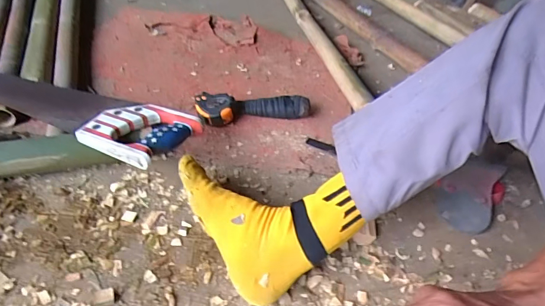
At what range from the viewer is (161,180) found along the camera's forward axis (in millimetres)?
601

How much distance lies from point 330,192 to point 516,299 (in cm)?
22.8

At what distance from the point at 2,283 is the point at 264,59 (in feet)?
2.002

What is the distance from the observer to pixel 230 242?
47.6cm

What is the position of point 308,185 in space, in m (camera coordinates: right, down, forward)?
(0.057, 0.051, 0.625)

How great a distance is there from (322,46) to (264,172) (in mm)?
381

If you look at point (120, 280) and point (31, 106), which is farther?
point (31, 106)

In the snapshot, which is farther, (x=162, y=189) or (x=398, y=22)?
(x=398, y=22)

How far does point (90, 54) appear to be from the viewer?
32.87 inches

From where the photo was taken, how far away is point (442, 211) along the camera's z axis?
0.588 meters

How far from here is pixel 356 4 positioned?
108.4cm

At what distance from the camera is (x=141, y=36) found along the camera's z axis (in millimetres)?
905

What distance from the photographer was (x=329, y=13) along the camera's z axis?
1.028 metres

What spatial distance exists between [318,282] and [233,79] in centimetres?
45.3

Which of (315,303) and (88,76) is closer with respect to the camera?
(315,303)

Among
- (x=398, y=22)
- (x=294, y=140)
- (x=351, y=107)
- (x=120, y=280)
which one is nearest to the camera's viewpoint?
(x=120, y=280)

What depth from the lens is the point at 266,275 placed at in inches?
17.81

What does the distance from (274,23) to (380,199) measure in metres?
0.754

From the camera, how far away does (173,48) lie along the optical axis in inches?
34.86

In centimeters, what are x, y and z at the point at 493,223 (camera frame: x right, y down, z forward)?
(32.9, 10.5, 58.8)

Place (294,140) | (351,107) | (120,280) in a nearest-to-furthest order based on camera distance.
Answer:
(120,280) < (294,140) < (351,107)

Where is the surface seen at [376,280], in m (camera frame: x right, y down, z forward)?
(0.134, 0.165, 0.511)

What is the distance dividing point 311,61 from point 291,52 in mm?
53
